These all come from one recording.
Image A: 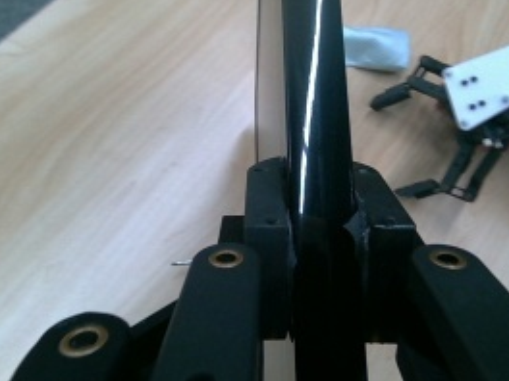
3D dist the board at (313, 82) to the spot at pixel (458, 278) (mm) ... 51
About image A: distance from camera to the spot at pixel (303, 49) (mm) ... 96
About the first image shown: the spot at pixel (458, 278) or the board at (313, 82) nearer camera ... spot at pixel (458, 278)
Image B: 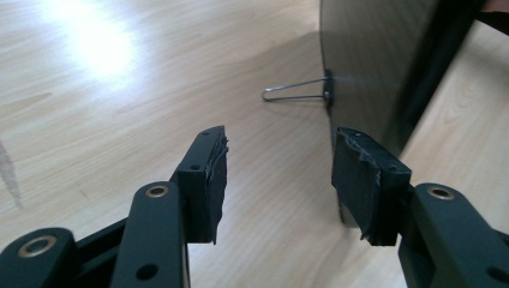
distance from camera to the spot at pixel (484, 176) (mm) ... 274
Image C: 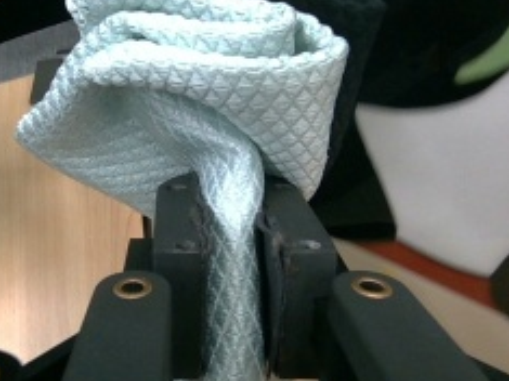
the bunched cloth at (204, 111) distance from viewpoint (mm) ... 86
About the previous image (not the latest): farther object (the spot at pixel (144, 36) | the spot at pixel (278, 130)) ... spot at pixel (144, 36)
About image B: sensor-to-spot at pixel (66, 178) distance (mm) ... 197
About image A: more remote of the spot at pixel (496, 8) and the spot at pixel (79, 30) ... spot at pixel (496, 8)
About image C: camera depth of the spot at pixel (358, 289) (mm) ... 73
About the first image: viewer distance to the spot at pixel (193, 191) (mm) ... 395
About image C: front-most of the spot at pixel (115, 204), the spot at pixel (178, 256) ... spot at pixel (178, 256)
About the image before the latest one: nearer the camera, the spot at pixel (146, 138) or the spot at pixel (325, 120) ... spot at pixel (146, 138)
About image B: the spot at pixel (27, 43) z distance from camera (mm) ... 267
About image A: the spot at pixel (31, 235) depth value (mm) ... 364
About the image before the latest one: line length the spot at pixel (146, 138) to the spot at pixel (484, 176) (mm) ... 343
